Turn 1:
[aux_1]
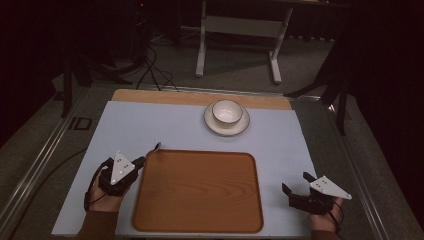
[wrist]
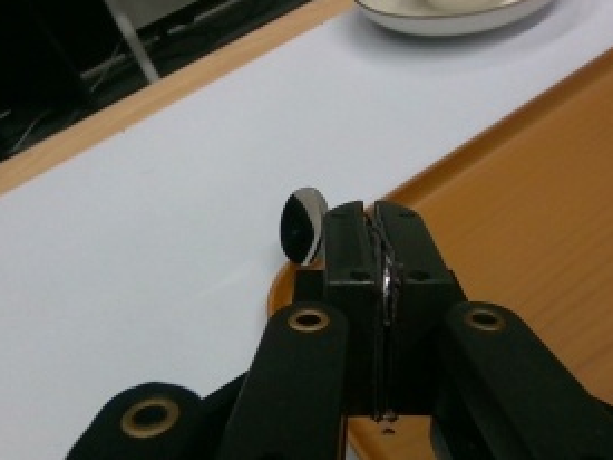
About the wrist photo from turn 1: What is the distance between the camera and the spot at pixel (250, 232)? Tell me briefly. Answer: Roughly 28.2 cm.
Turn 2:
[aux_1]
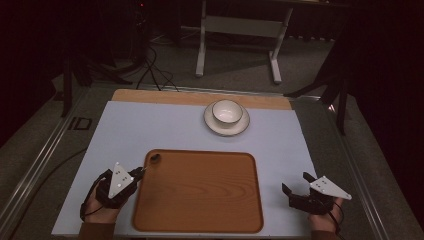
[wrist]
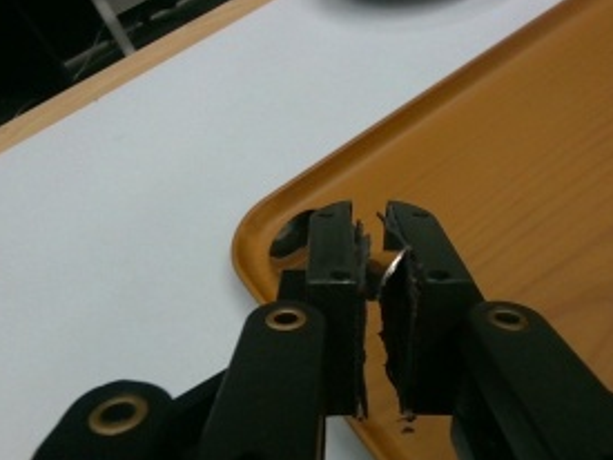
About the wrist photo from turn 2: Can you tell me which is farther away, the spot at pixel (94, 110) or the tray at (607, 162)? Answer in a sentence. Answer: The farther one is the spot at pixel (94, 110).
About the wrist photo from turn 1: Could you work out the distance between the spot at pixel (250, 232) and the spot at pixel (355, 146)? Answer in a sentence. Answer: The distance is about 8.9 cm.
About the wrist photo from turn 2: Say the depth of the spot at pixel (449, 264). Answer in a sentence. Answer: The spot at pixel (449, 264) sits about 8.3 cm away.
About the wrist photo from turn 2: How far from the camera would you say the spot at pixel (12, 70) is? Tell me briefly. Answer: Looks like 156.3 cm.
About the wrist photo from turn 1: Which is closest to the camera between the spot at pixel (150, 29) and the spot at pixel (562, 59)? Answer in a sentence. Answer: The spot at pixel (562, 59) is nearer.
